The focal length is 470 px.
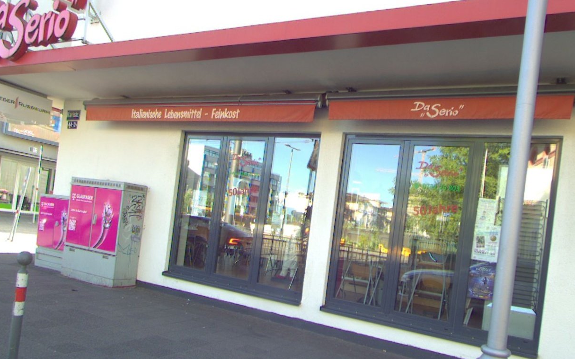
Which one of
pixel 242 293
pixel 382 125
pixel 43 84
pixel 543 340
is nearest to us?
pixel 543 340

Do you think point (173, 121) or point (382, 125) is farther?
point (173, 121)

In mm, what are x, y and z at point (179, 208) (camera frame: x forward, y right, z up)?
(7940, -1826, -477)

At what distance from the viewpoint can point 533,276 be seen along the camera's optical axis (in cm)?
522

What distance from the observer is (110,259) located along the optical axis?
7818mm

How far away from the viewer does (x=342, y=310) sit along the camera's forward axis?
6191mm

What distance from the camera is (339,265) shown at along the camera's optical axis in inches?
251

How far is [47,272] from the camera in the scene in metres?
8.62

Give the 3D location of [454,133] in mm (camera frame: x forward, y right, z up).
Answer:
(5728, 2039, 541)

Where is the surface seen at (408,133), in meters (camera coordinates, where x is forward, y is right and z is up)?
(6.04, 1.55, 0.56)

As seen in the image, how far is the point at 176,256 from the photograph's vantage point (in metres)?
7.86

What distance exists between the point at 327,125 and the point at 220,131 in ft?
6.31

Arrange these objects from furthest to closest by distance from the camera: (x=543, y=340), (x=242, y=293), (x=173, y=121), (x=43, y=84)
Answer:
(x=43, y=84), (x=173, y=121), (x=242, y=293), (x=543, y=340)

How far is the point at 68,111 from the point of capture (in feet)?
32.0

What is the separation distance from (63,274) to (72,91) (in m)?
3.23

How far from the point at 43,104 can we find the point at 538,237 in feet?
30.1

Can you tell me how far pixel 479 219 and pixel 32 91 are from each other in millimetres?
8568

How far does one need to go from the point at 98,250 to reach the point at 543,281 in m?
6.74

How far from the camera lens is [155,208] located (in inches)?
321

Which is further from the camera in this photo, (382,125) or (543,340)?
(382,125)

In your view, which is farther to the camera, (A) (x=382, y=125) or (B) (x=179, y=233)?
(B) (x=179, y=233)

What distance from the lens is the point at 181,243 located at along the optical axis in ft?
26.6

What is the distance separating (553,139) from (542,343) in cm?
218
